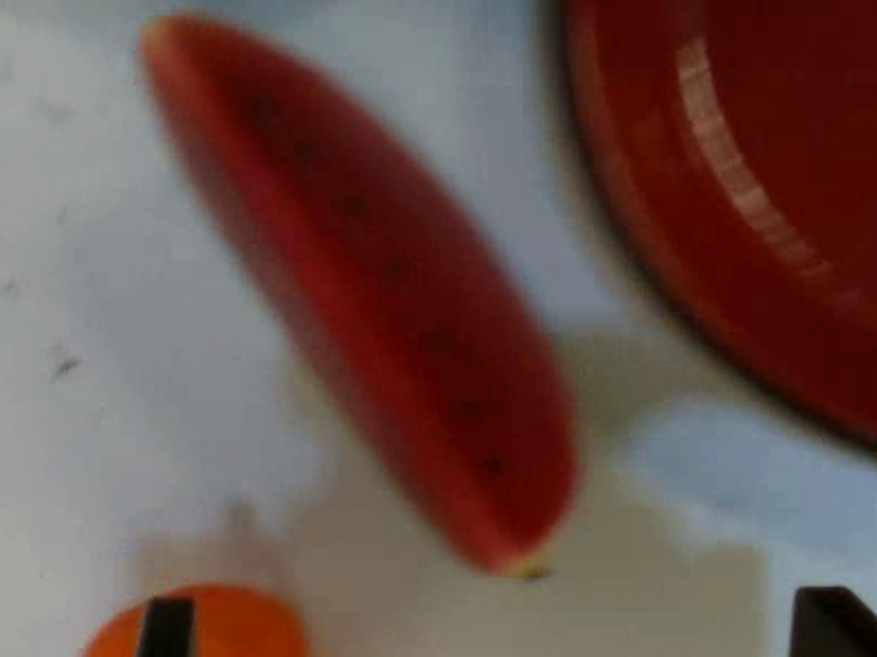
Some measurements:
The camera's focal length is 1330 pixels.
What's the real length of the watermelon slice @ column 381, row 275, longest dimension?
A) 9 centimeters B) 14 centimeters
B
